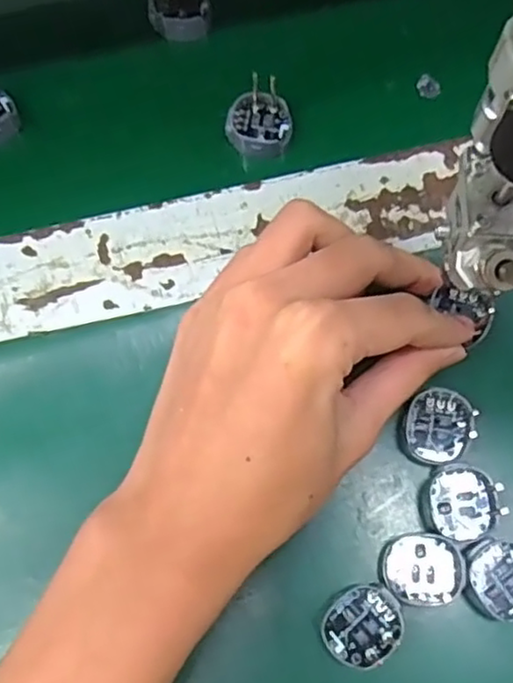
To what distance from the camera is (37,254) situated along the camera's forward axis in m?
0.285

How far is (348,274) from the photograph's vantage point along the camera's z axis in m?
0.224

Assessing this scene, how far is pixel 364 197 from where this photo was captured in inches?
11.42

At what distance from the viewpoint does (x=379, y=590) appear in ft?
0.761

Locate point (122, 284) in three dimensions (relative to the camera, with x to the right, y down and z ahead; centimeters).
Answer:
(-5.5, -2.3, 28.0)

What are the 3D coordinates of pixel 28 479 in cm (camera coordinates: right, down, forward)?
(-8.7, 5.3, 25.7)

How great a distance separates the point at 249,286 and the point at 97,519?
90mm

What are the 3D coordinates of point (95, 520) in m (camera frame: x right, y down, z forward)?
(-0.052, 0.058, 0.218)

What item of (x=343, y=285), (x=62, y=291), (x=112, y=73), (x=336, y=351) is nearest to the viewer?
(x=336, y=351)

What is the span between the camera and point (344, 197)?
11.42 inches

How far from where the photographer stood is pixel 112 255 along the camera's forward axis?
28.4 centimetres

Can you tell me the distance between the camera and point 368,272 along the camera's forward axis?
0.754ft

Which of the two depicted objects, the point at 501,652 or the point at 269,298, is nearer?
the point at 269,298

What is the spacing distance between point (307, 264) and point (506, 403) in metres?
0.100

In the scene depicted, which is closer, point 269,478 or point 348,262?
point 269,478

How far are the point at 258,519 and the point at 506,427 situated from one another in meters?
0.110

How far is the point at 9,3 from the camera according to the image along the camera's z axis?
108.5 cm

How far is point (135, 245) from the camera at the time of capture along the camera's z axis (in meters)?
0.285

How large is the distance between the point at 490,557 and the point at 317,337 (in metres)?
0.110

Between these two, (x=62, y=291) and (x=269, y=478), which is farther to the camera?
(x=62, y=291)

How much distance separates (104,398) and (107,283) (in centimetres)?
4.8

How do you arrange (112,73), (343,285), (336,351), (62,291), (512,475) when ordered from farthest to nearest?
(112,73), (62,291), (512,475), (343,285), (336,351)

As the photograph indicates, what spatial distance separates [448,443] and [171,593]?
4.53 inches
